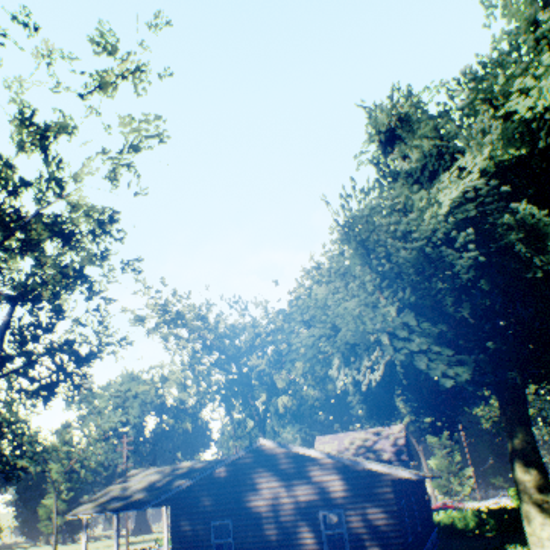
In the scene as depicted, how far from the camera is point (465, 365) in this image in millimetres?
22812

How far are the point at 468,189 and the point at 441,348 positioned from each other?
785cm

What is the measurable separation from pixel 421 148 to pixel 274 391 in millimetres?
23669

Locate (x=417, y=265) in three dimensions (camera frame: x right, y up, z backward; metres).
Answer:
(5.74, 0.30, -20.26)

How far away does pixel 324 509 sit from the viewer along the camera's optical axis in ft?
64.2

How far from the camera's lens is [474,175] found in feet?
63.3

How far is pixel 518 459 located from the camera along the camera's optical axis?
25.7 metres

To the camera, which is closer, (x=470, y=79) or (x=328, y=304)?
(x=470, y=79)

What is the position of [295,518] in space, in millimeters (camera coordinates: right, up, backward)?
(838, -10293, -19775)

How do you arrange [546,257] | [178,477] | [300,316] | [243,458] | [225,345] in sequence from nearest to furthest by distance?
[546,257] → [243,458] → [178,477] → [300,316] → [225,345]

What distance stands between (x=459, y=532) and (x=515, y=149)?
3212 cm

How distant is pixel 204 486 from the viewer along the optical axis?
849 inches

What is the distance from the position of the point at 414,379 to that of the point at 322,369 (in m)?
18.5

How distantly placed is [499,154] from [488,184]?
1.41m

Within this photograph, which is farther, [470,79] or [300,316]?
[300,316]

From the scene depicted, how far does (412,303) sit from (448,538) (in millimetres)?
23950

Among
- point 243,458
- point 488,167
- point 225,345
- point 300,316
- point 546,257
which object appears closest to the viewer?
point 546,257

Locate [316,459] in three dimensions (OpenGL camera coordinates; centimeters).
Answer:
(176, -797, -2041)

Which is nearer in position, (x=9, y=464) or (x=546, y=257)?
(x=546, y=257)

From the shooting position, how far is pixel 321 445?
61.7 metres

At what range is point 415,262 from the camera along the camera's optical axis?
791 inches

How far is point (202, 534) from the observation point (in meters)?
20.8

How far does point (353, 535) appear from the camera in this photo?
18.8 meters
